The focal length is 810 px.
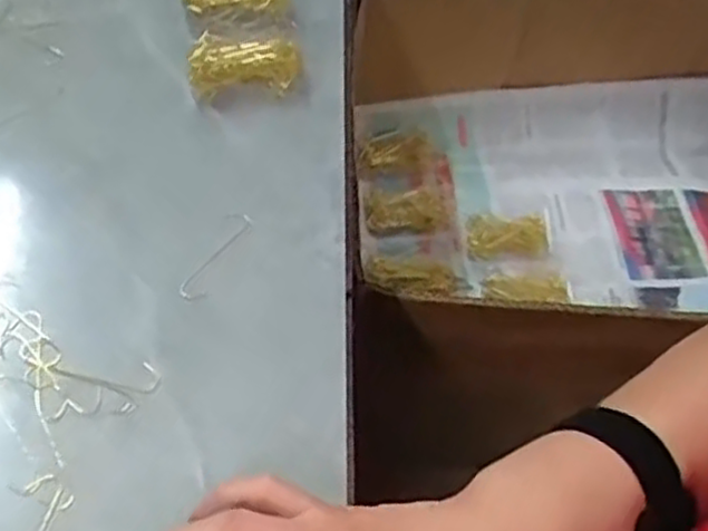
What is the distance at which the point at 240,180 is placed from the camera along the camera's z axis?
47.6cm

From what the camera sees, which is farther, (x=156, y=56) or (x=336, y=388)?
(x=156, y=56)

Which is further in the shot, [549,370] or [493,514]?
[549,370]

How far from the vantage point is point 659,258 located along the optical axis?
756 millimetres

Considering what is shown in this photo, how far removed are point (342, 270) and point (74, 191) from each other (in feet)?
0.525

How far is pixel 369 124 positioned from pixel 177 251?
0.422 metres

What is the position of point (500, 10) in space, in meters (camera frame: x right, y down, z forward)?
(0.144, -0.252, 0.804)

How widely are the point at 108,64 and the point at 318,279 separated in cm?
22.0

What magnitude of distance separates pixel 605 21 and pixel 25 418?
58.5cm

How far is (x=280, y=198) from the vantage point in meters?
0.470

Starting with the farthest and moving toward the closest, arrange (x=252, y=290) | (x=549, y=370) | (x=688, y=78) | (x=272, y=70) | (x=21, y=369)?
(x=688, y=78) → (x=549, y=370) → (x=272, y=70) → (x=252, y=290) → (x=21, y=369)

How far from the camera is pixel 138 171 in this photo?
47.2cm

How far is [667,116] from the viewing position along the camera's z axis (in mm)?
844

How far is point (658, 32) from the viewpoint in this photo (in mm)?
675

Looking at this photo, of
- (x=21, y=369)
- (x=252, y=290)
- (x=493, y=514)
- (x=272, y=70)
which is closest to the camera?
(x=493, y=514)

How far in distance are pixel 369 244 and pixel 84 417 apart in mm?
408

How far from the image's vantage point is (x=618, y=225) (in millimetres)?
774

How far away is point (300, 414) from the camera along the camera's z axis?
38.7 centimetres

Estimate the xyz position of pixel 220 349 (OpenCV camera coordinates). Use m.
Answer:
(-0.068, 0.043, 0.410)

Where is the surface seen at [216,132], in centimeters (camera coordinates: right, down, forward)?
(-8.5, -8.2, 50.0)

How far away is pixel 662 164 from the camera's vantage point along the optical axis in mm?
840

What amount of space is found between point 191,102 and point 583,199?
43.1 centimetres

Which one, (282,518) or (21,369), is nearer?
(282,518)
